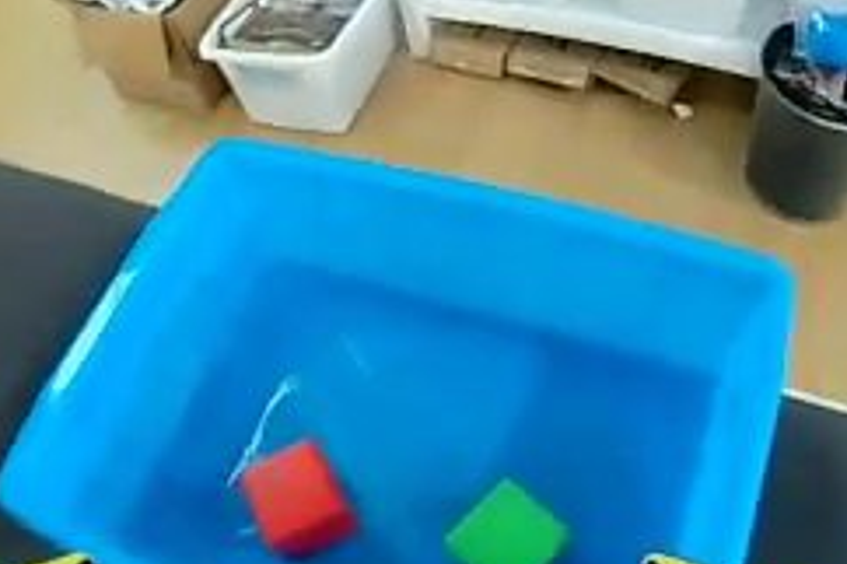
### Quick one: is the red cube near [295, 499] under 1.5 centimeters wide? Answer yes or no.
no

